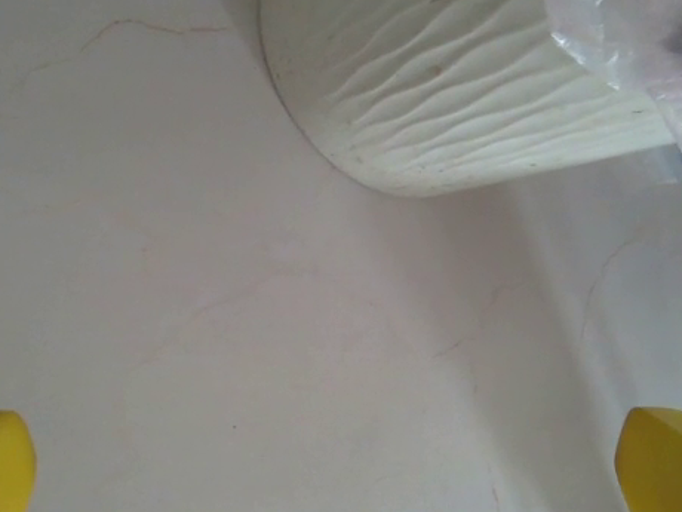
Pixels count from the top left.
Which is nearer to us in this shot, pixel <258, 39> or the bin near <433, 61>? the bin near <433, 61>
